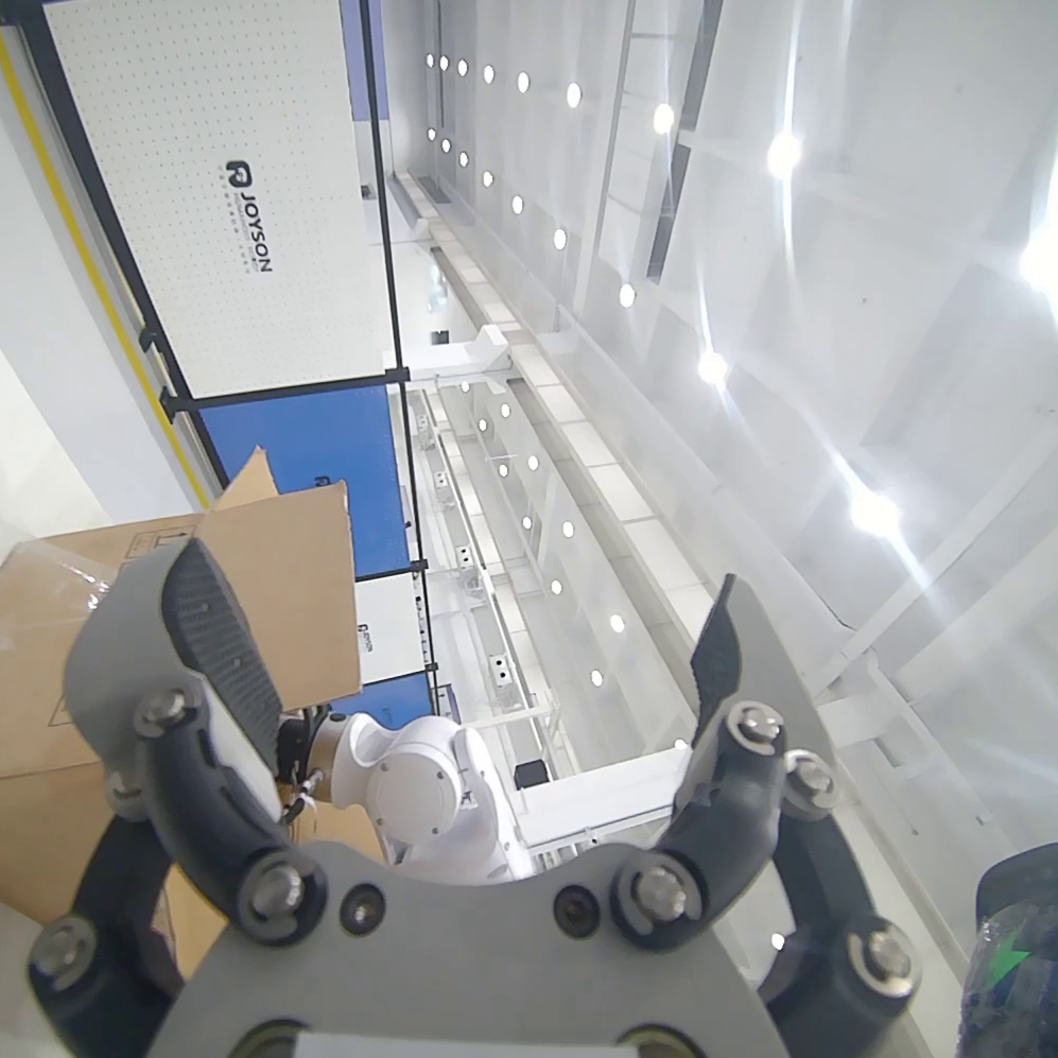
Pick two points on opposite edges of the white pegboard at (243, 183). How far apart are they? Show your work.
True span ~ 93.0 cm
Edge pixels: (113, 201), (357, 168)
Apparent span = sqrt((357 - 113)**2 + (201 - 168)**2) = 246 px
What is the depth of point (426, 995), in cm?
5.2
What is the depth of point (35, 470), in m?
0.451
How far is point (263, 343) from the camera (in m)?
2.343
